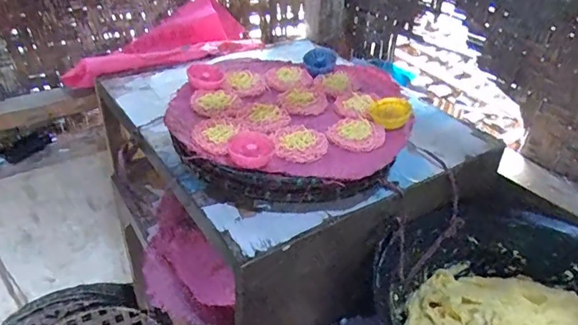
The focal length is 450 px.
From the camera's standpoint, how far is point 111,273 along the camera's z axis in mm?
1263

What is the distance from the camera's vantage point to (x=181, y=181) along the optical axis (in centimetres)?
65.5

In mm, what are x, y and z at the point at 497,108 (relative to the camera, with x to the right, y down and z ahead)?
(544, -141, 1186)

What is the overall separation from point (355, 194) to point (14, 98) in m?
0.838

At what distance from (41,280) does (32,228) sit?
18.0 centimetres

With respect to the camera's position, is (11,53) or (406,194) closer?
(406,194)

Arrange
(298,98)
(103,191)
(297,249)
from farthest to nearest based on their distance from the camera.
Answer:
(103,191) → (298,98) → (297,249)

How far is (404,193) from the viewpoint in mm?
654

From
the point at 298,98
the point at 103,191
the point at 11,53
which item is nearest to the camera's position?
the point at 298,98

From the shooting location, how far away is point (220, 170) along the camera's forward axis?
1.889ft

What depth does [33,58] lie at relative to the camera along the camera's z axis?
1.087 metres

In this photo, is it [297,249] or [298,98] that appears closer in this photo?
[297,249]

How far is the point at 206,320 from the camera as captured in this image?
2.453ft

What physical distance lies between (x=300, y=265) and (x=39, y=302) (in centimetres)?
90.8

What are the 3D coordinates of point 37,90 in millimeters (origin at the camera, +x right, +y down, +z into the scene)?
(-584, -167, 1054)

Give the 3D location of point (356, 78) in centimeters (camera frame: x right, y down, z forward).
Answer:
(11.6, -14.5, 77.9)

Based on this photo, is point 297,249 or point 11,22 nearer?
point 297,249

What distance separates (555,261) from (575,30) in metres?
0.429

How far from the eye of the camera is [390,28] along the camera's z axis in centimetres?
122.9

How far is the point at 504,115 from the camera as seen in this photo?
1157 mm

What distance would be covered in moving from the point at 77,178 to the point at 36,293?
0.380 m

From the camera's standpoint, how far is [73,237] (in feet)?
3.773

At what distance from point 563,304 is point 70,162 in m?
1.004
